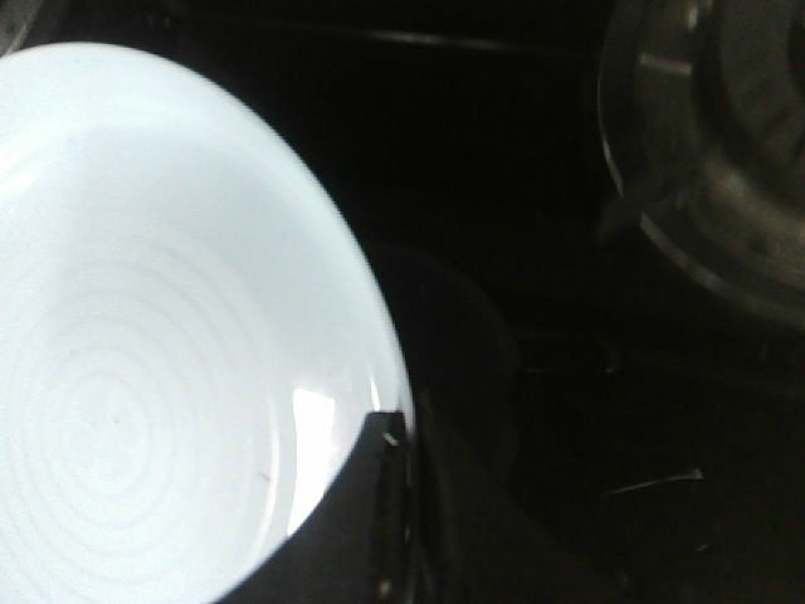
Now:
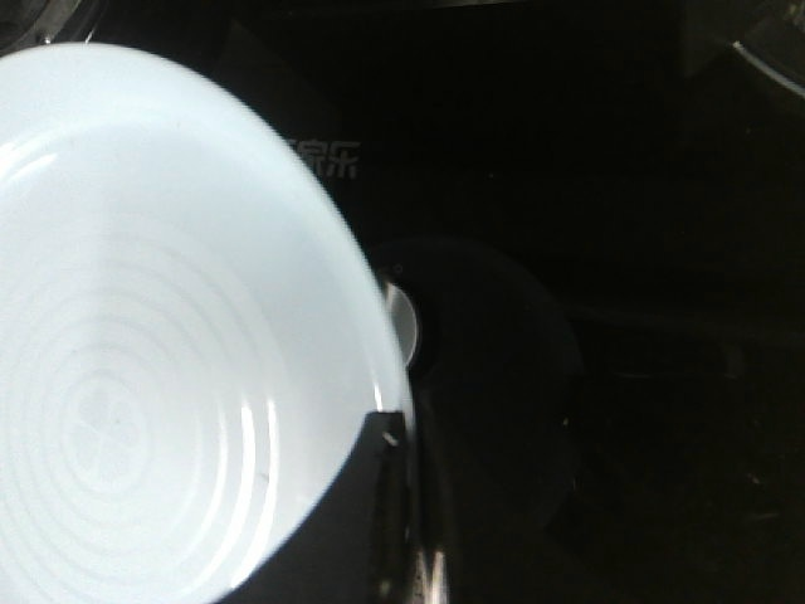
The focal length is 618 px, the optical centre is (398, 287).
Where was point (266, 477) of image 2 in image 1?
moved
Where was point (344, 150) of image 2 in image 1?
hidden
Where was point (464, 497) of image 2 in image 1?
on the gripper
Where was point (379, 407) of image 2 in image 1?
moved
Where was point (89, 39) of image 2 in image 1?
hidden
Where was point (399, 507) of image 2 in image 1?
on the gripper
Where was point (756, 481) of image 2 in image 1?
[626, 575]
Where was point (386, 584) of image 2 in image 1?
on the gripper
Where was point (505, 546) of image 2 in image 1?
on the gripper
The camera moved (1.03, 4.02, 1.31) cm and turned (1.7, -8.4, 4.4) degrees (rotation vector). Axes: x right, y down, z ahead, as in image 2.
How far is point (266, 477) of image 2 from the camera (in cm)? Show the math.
In image 1: it moved, so can't triangulate
Depth by eye ≈ 13.2 cm
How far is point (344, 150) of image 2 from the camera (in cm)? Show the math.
In image 1: hidden, so can't triangulate
Depth by eye ≈ 24.9 cm
